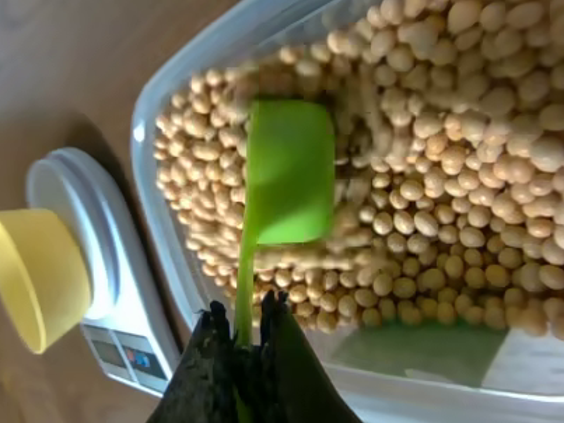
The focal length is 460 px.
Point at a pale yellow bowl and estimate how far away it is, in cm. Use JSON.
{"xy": [35, 261], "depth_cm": 32.0}
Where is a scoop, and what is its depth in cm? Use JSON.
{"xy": [290, 157], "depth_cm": 12.0}
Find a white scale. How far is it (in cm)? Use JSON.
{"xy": [70, 186], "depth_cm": 33.7}
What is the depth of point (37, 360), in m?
0.734
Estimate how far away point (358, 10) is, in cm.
11.7
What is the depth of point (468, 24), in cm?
10.2
